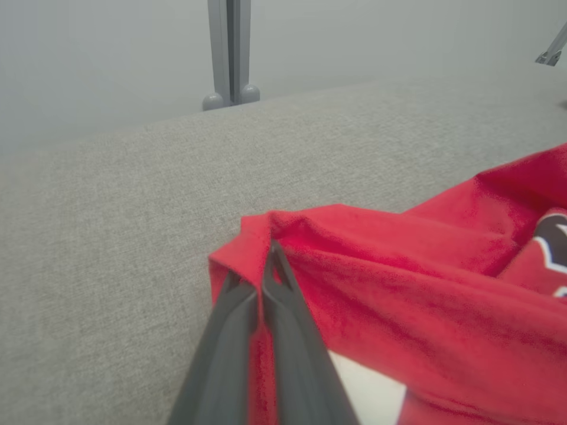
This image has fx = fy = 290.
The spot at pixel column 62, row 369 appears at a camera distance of 4 in.
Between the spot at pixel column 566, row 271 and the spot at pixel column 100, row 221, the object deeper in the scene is the spot at pixel column 100, row 221.
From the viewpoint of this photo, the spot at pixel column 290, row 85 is 23 in away.
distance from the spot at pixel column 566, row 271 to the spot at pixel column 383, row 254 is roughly 3 in
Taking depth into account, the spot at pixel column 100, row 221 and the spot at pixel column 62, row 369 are 3 in apart.
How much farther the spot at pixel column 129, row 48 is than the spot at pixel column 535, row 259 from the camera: 12 in.
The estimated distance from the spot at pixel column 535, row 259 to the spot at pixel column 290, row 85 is 22 in.
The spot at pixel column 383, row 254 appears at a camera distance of 4 in.
